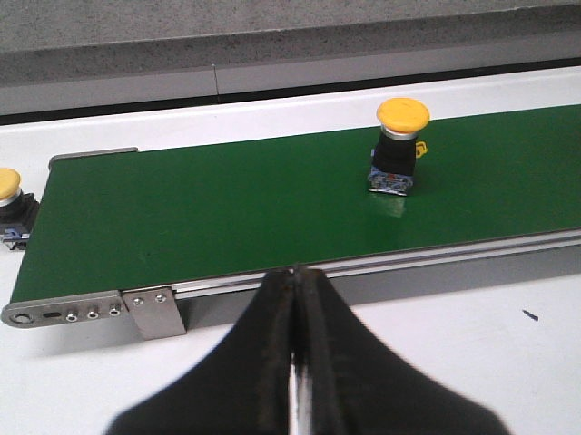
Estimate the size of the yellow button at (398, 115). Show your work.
Real span ~ 3.8 cm
Edges: (377, 115), (428, 115)
Span in pixels = 428 - 377 = 51 px
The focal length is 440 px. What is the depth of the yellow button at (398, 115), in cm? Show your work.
Depth = focal length * real span / span in pixels = 440 * 3.8 / 51 = 32.8 cm
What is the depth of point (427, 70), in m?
0.59
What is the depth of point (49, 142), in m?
0.53
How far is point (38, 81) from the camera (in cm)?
52.0
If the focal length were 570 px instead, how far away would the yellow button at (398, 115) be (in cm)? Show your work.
Depth = focal length * real span / span in pixels = 570 * 3.8 / 51 = 42.5 cm
